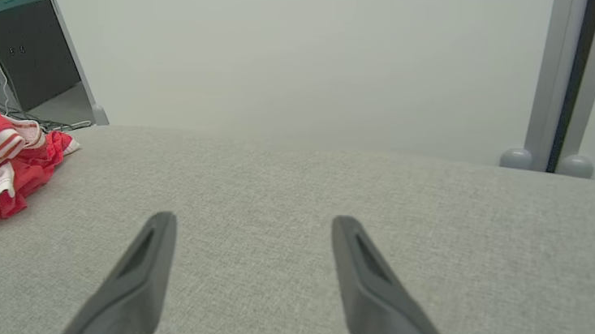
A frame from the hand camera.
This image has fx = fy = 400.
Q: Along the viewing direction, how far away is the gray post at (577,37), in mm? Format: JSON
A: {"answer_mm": 525}
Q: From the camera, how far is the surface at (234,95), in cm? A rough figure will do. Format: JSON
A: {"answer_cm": 81}
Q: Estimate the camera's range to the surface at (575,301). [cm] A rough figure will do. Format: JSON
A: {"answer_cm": 20}
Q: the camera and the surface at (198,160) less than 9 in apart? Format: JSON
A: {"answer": false}
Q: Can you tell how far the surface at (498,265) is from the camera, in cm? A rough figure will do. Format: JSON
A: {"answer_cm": 23}
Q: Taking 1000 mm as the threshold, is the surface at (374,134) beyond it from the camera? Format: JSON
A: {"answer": false}
